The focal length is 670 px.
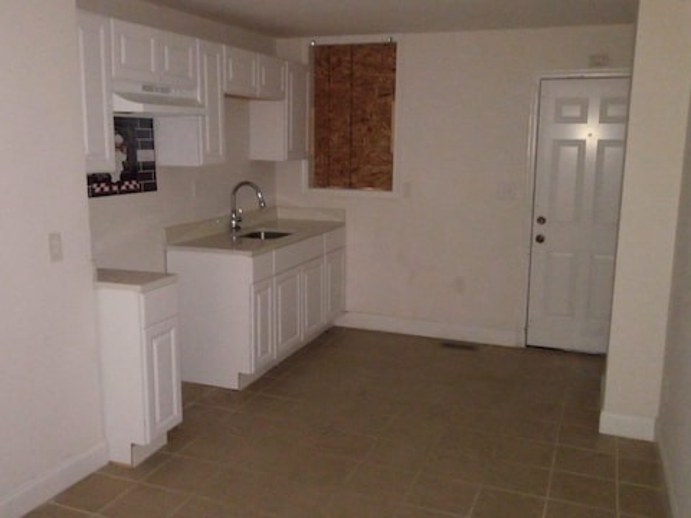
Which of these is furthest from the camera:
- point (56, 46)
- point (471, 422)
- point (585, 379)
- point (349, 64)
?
point (349, 64)

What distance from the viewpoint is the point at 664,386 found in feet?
11.1

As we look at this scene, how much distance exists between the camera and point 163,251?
4230 millimetres

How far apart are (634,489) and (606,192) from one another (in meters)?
2.44

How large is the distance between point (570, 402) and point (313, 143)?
290 centimetres

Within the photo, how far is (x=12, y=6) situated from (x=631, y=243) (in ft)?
10.0

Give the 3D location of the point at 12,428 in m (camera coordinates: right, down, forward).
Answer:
(-1.36, 0.69, 2.71)

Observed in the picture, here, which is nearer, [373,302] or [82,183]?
[82,183]

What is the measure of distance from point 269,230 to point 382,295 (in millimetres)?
1136

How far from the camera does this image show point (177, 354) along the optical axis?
3390 mm

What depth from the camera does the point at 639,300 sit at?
11.5 ft

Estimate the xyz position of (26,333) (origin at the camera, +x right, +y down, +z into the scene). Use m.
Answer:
(-1.33, 0.31, 2.76)

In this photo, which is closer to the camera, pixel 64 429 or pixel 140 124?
pixel 64 429

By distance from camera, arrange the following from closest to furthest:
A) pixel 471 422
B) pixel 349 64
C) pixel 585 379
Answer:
pixel 471 422
pixel 585 379
pixel 349 64

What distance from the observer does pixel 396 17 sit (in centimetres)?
449

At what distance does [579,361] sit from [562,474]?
184 centimetres

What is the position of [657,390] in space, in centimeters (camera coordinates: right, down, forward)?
(164, 69, 353)

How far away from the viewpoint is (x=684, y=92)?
3279mm

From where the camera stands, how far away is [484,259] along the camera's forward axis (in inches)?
207

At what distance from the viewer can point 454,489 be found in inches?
120

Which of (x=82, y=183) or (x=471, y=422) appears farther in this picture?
(x=471, y=422)

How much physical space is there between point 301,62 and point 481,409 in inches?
120

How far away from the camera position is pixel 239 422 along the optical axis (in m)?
3.73
